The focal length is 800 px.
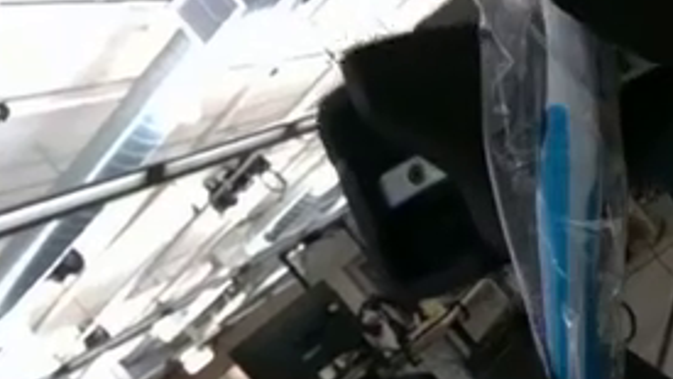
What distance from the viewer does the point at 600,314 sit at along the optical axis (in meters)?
0.082

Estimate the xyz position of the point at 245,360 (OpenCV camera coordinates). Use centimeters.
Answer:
(-47.1, 93.2, 443.7)

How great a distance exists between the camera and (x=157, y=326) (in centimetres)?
541.6

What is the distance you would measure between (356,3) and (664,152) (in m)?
4.743

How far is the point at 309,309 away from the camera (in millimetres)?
4491

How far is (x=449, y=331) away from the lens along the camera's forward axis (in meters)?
4.739

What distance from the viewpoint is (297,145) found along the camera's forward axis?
214.25 inches

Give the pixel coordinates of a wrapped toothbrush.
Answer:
(542, 157)

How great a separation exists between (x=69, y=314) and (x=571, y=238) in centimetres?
567.2

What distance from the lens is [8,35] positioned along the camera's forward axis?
13.013 feet

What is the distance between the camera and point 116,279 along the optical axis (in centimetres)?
545.5

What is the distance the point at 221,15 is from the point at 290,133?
1.377m

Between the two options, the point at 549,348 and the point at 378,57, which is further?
the point at 378,57

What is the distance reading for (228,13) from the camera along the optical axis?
4142 mm

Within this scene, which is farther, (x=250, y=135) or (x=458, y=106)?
(x=250, y=135)

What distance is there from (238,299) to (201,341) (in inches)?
13.58

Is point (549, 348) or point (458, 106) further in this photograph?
point (458, 106)

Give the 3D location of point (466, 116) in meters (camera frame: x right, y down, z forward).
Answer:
(0.026, -0.015, 0.158)
